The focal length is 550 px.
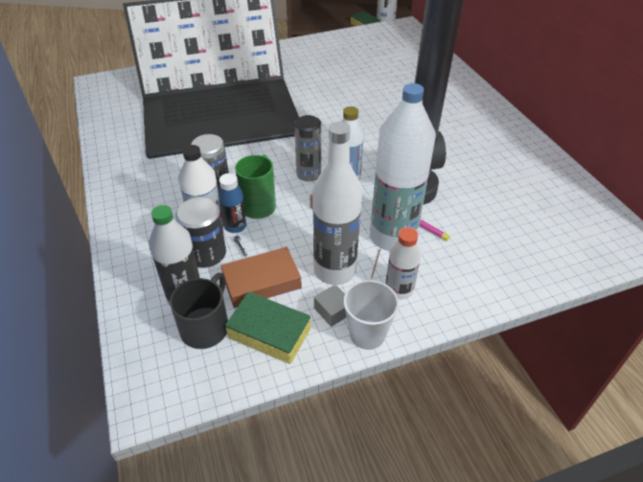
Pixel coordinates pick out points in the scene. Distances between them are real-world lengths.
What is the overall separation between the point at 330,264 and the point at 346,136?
0.801 feet

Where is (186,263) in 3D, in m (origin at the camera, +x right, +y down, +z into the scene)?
(-0.209, 0.036, 0.843)

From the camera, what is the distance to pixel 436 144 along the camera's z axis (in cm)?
101.1

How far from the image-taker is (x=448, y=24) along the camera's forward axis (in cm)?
82.9

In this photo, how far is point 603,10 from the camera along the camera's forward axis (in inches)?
39.86

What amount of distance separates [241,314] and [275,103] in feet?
2.09

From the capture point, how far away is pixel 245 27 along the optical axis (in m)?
1.34

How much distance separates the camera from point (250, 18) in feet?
4.37

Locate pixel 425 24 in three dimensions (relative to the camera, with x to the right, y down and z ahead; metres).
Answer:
(0.162, -0.337, 0.846)

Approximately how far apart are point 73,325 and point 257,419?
0.54 meters

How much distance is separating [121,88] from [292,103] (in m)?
0.46

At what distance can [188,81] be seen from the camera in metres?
1.34

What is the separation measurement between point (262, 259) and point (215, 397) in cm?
24.9

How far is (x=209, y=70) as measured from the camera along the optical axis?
1.35 m

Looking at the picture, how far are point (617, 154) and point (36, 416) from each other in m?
1.15

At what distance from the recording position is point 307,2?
227.9 cm

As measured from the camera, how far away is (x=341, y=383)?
847mm

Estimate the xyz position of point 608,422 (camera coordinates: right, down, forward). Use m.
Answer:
(0.765, 0.484, 1.495)
